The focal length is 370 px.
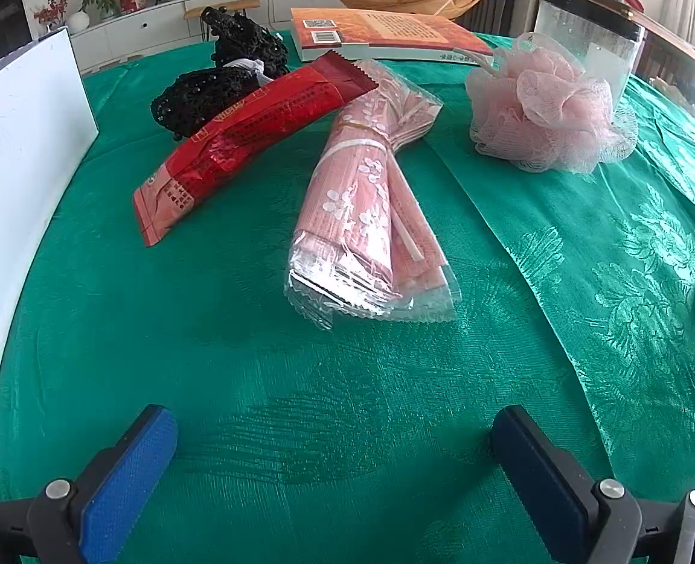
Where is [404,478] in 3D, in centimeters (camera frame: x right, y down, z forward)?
(1.8, 5.8, 10.0)

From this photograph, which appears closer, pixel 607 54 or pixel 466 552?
pixel 466 552

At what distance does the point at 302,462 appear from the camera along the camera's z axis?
10.2cm

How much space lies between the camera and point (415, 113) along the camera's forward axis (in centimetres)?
20.9

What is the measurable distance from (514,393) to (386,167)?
0.102m

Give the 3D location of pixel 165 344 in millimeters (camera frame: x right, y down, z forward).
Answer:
(-67, 22, 125)

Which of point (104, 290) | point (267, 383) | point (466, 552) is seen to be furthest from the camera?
point (104, 290)

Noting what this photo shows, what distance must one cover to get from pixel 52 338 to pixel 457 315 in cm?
17.0

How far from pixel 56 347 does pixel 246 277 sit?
90 mm

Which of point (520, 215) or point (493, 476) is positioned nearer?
point (493, 476)

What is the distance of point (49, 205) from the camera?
16.9 centimetres

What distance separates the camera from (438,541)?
87 mm

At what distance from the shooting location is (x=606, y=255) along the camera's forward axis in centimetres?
16.3

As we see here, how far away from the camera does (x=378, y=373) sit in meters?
0.122

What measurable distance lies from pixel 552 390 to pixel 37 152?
0.932ft

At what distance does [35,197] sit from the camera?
15.4 cm

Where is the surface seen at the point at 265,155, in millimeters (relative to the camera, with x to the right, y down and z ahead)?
(-46, -73, 201)

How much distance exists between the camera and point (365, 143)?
0.491ft

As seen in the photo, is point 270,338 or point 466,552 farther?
point 270,338

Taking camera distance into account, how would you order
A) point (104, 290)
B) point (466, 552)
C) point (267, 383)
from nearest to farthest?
point (466, 552)
point (267, 383)
point (104, 290)

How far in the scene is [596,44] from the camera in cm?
17.3

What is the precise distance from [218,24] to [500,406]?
26.4 centimetres

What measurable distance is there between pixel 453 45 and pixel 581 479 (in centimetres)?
38.8
